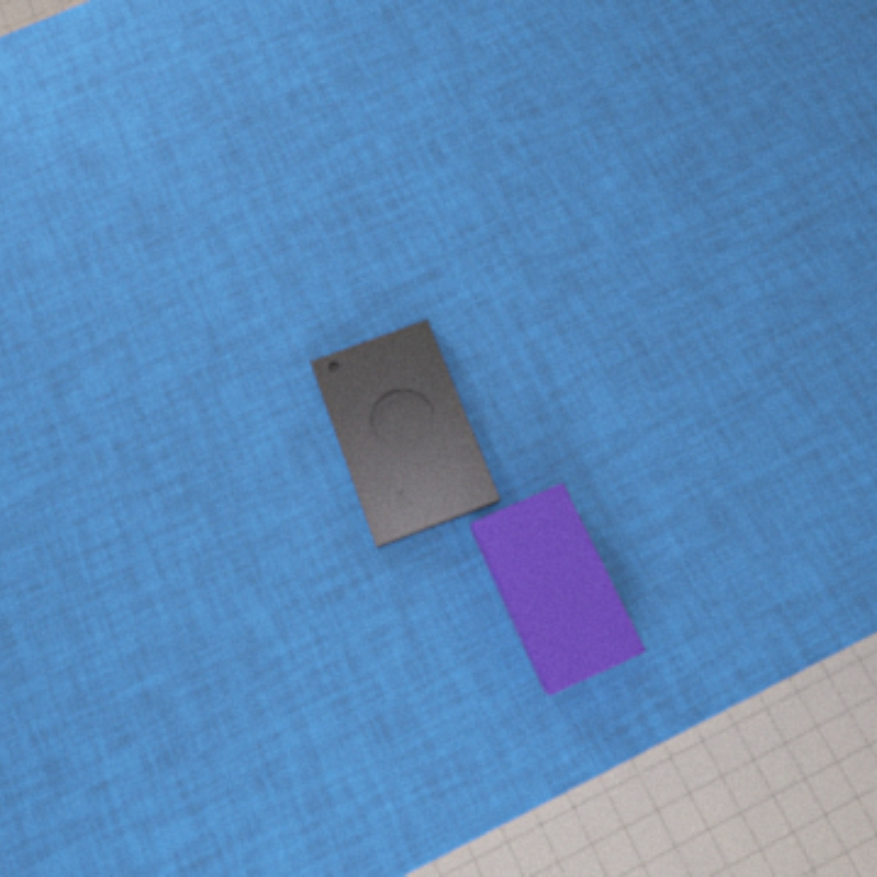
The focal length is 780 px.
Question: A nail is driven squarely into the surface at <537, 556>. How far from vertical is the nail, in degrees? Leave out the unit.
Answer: 0

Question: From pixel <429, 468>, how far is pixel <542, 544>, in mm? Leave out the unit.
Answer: 86

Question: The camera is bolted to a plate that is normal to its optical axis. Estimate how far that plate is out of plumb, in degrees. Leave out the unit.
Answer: 76

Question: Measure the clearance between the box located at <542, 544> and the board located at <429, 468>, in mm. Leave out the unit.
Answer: 7

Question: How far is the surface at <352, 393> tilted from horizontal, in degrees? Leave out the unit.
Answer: 0

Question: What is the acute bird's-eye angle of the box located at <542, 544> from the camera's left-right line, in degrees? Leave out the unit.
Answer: 66

